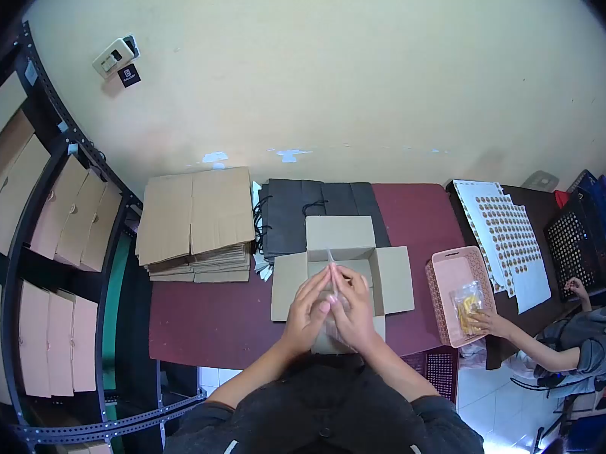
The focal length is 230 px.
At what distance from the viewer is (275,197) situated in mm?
823

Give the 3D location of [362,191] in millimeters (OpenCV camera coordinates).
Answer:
(229, -138, 870)

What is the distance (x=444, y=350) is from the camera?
1065 millimetres

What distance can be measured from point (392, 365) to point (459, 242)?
0.638 metres

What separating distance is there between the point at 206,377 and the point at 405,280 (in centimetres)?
135.8

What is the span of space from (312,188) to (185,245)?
0.497m

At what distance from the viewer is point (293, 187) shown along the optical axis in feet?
2.805

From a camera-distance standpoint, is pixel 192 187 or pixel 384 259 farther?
pixel 192 187

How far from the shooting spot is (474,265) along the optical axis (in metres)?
0.686

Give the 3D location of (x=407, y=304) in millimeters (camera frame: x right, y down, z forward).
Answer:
(292, 217, 578)

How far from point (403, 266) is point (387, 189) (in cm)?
38.8

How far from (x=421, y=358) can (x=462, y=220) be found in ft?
3.014

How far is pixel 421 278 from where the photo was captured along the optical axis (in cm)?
69.9

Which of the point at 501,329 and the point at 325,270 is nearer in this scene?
the point at 325,270

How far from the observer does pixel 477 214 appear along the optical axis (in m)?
0.779

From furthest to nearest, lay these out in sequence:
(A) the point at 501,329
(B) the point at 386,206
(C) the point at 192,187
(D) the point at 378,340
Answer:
(B) the point at 386,206 → (C) the point at 192,187 → (A) the point at 501,329 → (D) the point at 378,340

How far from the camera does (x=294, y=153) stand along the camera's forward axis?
0.736 m

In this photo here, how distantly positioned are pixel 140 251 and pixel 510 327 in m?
1.183

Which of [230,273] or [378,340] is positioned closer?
[378,340]

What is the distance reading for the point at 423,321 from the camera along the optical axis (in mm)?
622

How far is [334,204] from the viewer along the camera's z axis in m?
0.822

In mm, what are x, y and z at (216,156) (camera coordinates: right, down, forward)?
(-296, -239, 727)

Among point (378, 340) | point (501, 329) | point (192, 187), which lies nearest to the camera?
point (378, 340)
